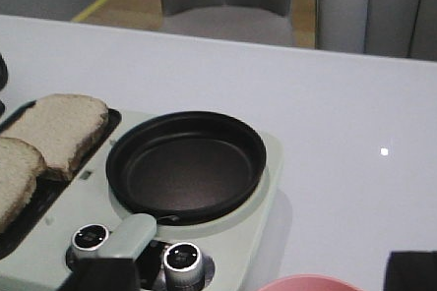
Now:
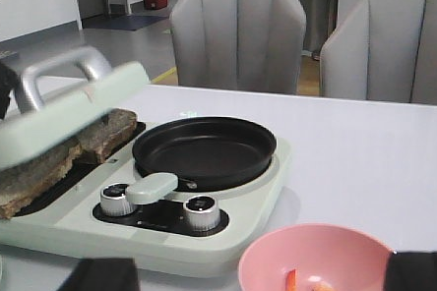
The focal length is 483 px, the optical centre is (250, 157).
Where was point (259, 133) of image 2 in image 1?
[246, 133]
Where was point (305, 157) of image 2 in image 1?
[298, 142]
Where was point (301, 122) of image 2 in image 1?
[294, 88]
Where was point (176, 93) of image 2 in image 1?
[156, 43]
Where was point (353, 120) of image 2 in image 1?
[351, 84]
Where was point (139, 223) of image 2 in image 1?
hidden
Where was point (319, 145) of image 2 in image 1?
[313, 122]
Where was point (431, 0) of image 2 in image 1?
out of view
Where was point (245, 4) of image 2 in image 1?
out of view
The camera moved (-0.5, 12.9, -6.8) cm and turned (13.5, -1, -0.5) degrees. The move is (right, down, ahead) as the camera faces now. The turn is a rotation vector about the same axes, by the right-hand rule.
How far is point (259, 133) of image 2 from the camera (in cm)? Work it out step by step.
Match in image 1: (246, 133)
Lens distortion: small
Without the rotation = (246, 133) rotated by (-13.5, 1, 0.5) degrees = (254, 248)
Parallax in y = 248 − 133 = 115 px
Pixels from centre = 248 − 157 = 91 px
Depth = (focal length × move down − pixels from centre × move ahead) / parallax = (483 × 12.9 − 91 × (-6.8)) / 115 = (6230.7 − (-618.8)) / 115 = 6849.5 / 115 = 59.6 cm
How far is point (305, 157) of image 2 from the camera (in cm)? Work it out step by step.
Match in image 1: (298, 142)
Lens distortion: small
Without the rotation = (298, 142) rotated by (-13.5, 1, 0.5) degrees = (307, 258)
Parallax in y = 258 − 157 = 101 px
Pixels from centre = 258 − 157 = 101 px
Depth = (focal length × move down − pixels from centre × move ahead) / parallax = (483 × 12.9 − 101 × (-6.8)) / 101 = (6230.7 − (-686.8)) / 101 = 6917.5 / 101 = 68.5 cm
